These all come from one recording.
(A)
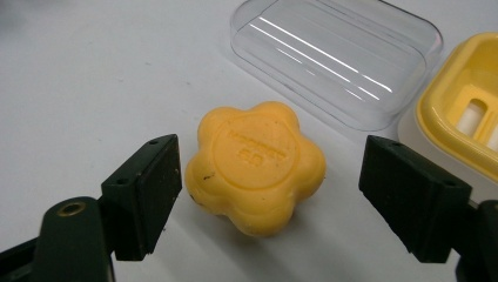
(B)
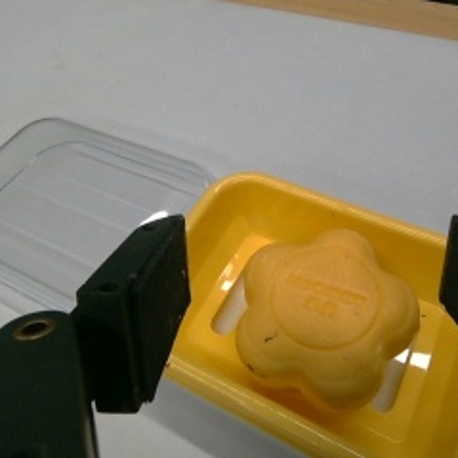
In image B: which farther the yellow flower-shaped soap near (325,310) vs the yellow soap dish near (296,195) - The yellow soap dish
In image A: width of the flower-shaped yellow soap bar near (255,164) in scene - 6.0 cm
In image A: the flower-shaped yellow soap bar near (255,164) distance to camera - 10.9 cm
